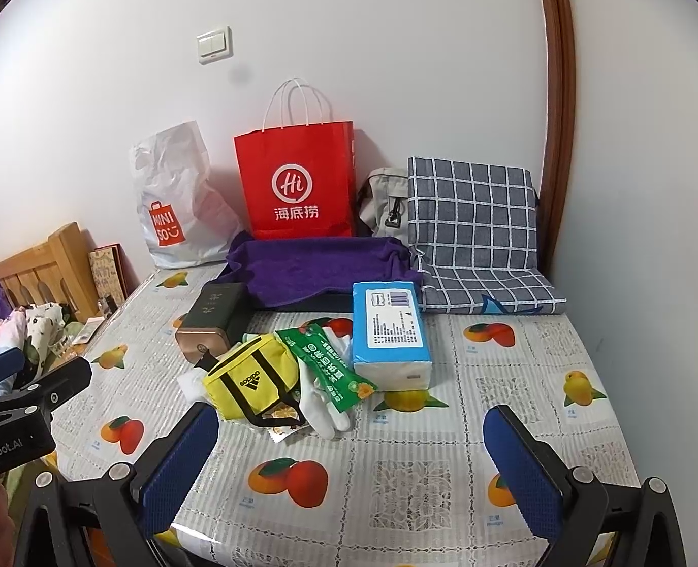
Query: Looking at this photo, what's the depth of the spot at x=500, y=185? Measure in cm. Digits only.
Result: 55.4
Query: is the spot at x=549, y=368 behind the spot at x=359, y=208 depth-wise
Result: No.
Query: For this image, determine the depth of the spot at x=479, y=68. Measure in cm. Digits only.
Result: 54.7
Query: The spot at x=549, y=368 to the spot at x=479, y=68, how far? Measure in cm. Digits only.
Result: 63.8
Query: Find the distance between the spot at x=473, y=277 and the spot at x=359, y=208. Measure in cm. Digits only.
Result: 28.8
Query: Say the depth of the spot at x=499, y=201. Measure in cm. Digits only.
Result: 55.6
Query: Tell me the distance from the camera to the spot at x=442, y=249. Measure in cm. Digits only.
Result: 56.7
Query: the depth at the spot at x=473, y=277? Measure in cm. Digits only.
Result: 54.3
